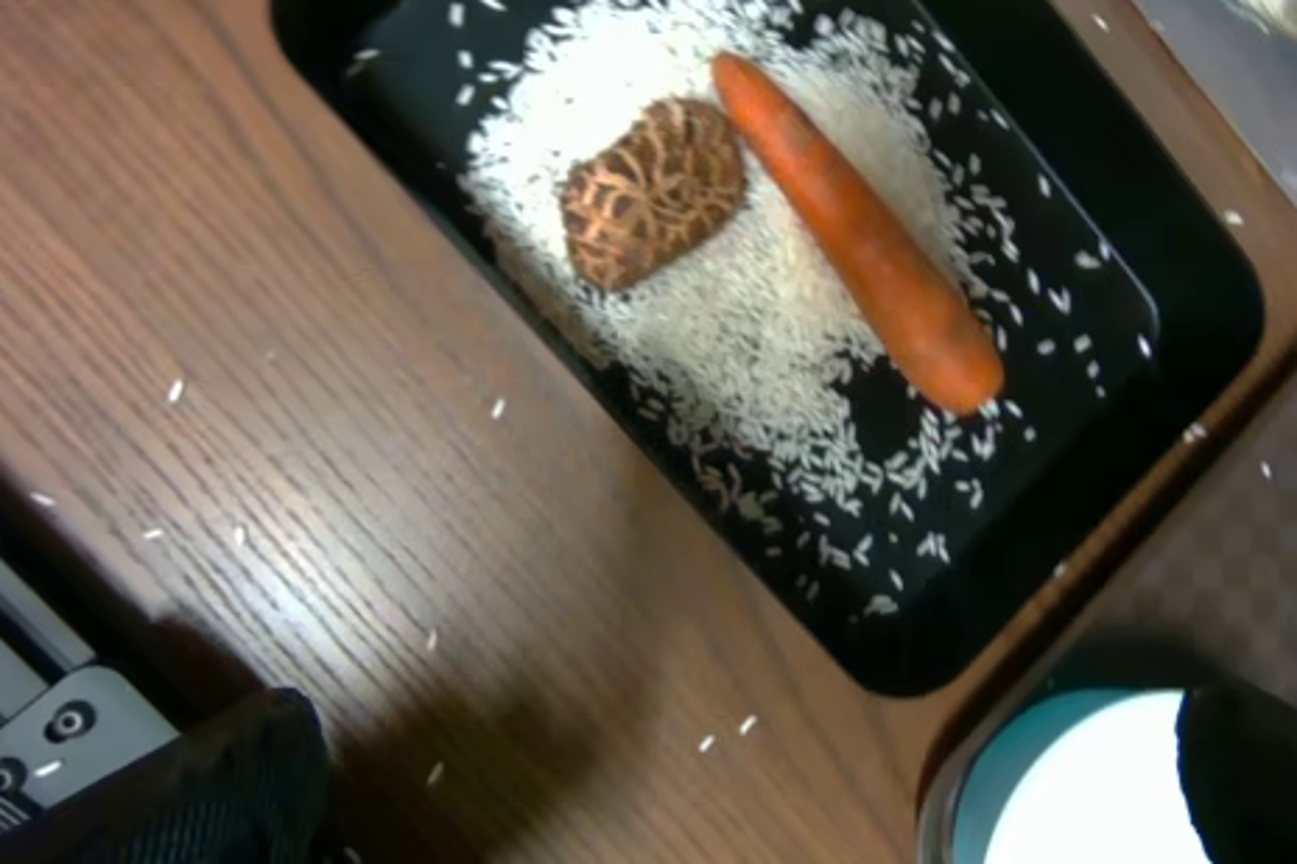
> Is a small leftward camera yaw a good way to centre the carrot?
No
> Which side of the image is free of the carrot, right or left?
Left
